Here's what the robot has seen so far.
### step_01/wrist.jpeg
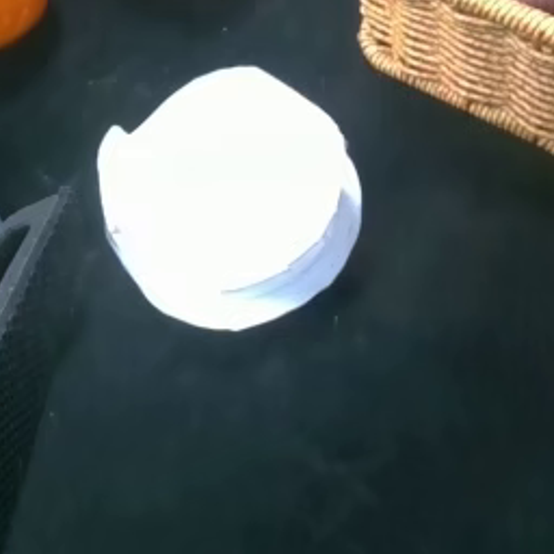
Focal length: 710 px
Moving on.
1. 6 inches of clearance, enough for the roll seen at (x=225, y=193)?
yes
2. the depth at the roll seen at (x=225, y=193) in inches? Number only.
10.7
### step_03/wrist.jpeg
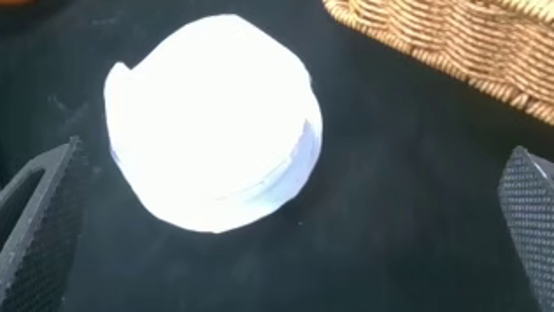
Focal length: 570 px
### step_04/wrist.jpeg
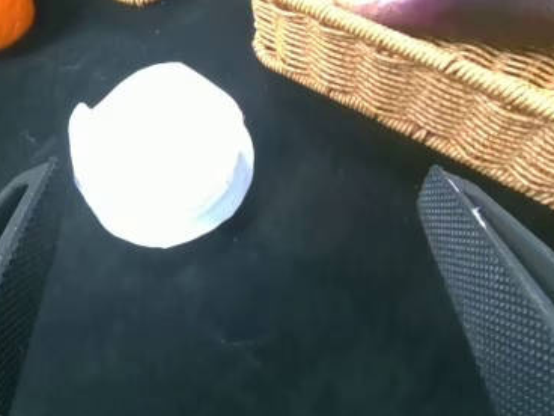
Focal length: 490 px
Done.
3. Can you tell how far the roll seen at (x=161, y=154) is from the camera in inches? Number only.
10.6
